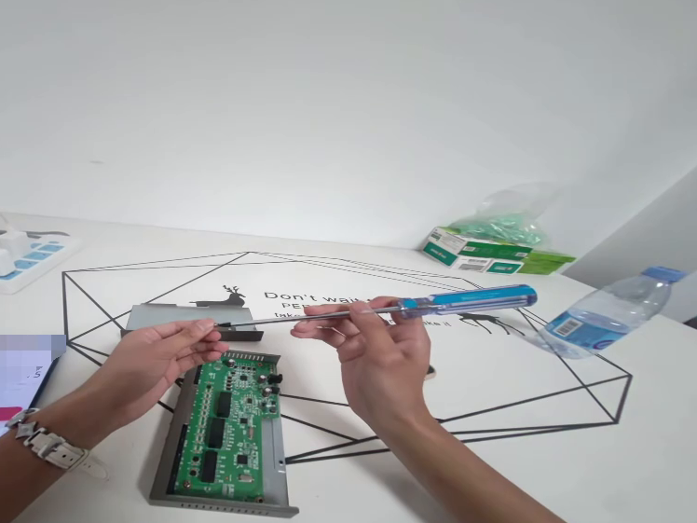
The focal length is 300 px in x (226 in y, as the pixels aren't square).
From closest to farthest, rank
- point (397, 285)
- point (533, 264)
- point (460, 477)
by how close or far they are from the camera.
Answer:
point (460, 477) < point (397, 285) < point (533, 264)

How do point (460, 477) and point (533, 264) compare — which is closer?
point (460, 477)

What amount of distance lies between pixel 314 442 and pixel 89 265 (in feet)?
1.563

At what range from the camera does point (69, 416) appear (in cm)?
12.7

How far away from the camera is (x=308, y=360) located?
0.363 m

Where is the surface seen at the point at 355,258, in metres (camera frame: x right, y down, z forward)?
(0.011, -0.008, 0.807)

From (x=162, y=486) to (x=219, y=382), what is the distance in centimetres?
12.6

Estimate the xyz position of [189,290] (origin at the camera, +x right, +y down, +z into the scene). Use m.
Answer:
(-0.250, 0.058, 0.433)

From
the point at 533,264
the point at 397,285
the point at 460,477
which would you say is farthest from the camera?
the point at 533,264

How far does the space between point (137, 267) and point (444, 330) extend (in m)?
0.546

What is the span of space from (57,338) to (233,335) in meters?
0.208

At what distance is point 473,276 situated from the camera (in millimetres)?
902

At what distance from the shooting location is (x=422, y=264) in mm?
881

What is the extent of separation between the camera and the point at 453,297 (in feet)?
0.863

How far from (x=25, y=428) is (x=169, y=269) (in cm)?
40.2

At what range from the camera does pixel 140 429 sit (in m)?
0.195

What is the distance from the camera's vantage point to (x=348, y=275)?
0.688 m

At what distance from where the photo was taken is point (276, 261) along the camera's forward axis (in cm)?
64.2

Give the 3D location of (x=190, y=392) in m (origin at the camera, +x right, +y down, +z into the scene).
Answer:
(-0.139, 0.163, 0.232)

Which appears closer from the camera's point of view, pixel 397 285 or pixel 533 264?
pixel 397 285

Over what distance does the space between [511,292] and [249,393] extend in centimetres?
25.2

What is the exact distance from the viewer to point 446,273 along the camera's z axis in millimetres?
869
